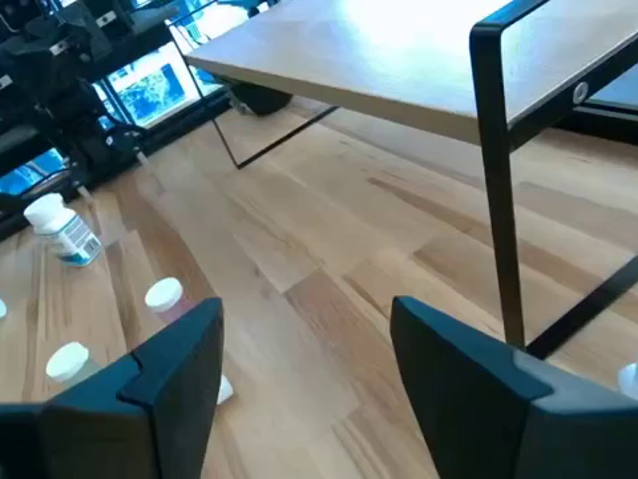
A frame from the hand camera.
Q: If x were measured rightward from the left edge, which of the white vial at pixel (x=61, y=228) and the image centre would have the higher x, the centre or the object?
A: the centre
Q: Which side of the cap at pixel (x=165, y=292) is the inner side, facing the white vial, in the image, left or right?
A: left
